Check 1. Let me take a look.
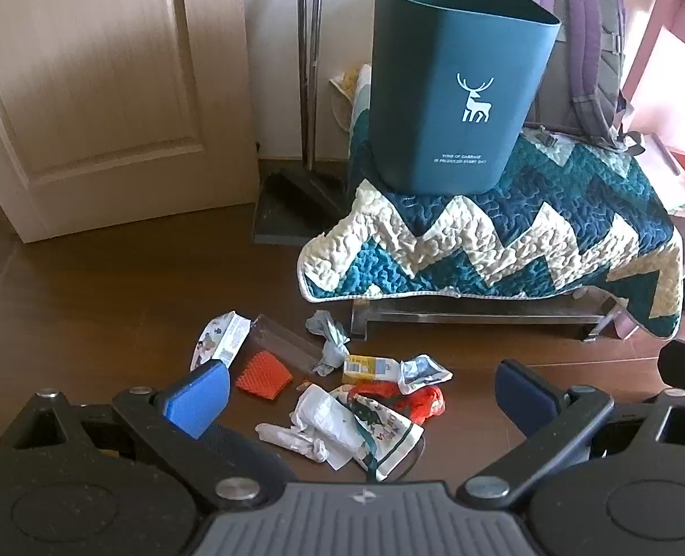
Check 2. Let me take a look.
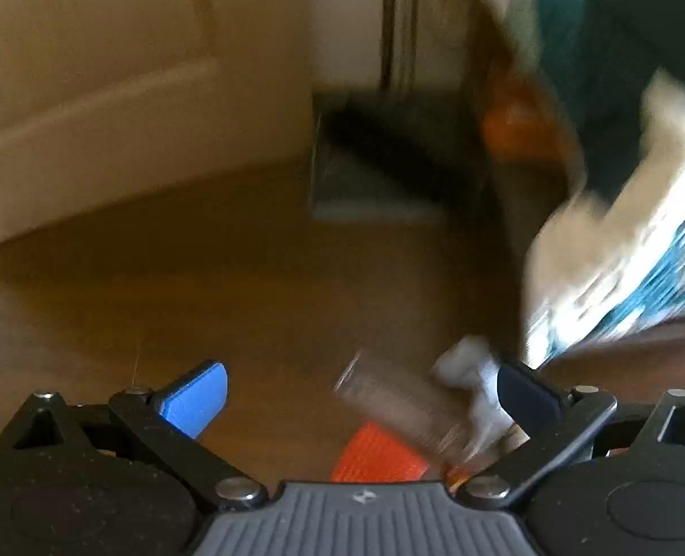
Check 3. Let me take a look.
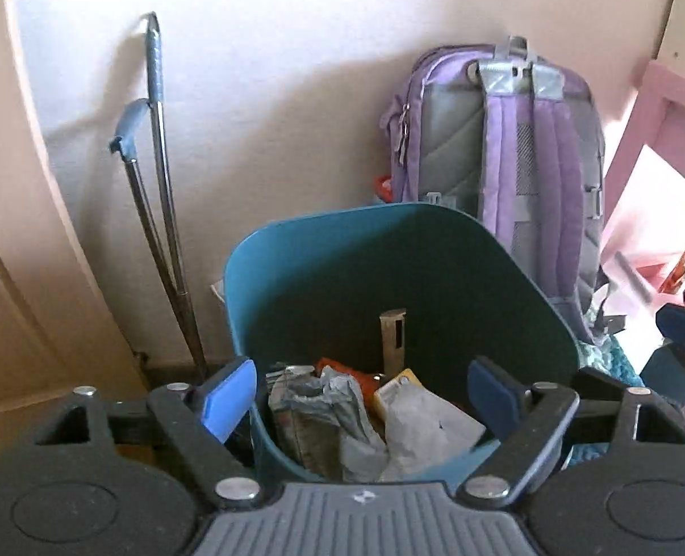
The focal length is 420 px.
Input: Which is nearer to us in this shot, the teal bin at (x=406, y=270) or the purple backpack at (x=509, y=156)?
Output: teal bin
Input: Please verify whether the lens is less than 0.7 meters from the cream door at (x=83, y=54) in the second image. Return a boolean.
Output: True
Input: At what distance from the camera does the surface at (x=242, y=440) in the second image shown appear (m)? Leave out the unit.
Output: 0.471
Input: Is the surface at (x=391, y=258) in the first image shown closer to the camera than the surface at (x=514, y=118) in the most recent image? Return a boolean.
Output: False
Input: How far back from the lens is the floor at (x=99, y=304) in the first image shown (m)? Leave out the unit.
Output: 0.949
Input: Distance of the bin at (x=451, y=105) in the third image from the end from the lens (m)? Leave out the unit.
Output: 0.482
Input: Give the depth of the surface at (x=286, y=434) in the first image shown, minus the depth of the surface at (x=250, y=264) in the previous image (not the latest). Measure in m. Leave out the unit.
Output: 0.169
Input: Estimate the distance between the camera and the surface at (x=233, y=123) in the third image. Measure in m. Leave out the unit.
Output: 0.556
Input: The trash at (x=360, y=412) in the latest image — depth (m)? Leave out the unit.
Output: 0.363
